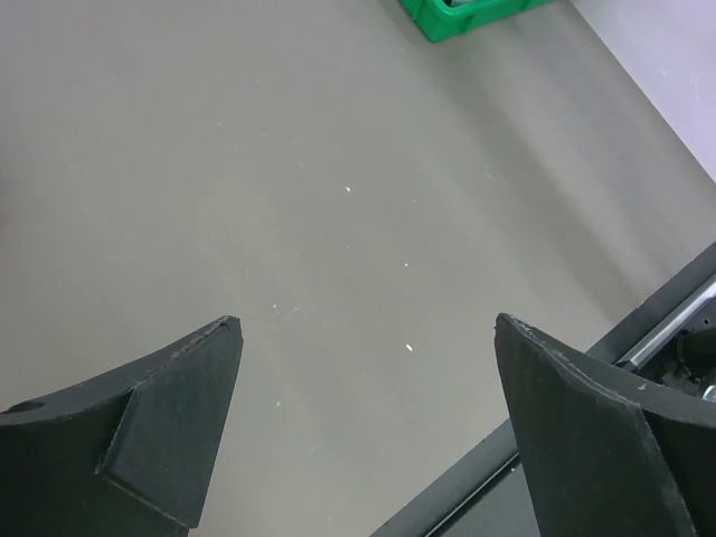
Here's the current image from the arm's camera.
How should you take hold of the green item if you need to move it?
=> I should grip it by its rim and keep it level, since there may be something inside.
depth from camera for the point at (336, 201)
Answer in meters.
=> about 0.484 m
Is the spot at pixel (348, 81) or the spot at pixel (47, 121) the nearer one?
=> the spot at pixel (47, 121)
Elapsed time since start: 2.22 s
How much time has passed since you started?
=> 2.22 seconds have passed since I started.
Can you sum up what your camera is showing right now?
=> My two dark gripper fingers are above a mostly empty grey surface with small pale specks, with part of a green plastic container at the top edge.
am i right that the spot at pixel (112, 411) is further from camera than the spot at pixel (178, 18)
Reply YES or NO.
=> NO
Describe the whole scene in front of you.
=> A plain grey surface with scattered light specks fills most of the view, and my dark gripper fingers reach in from the lower corners. Part of a green container shows at the top, near a pale area in the upper right corner. At the lower right there is a dark frame-like edge with some metallic and black parts beside it.
